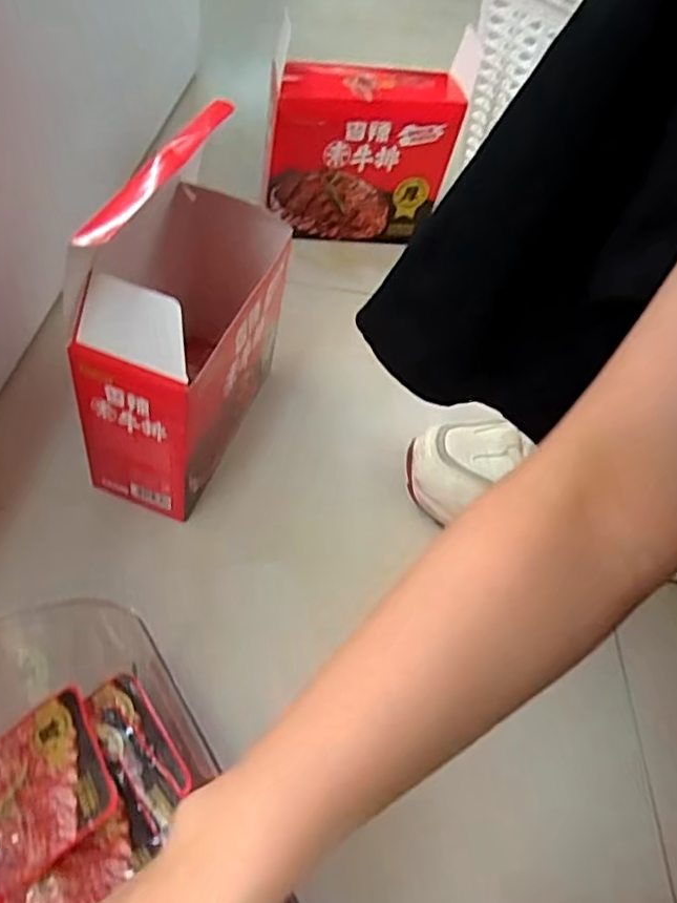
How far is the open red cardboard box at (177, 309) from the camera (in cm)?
48.6
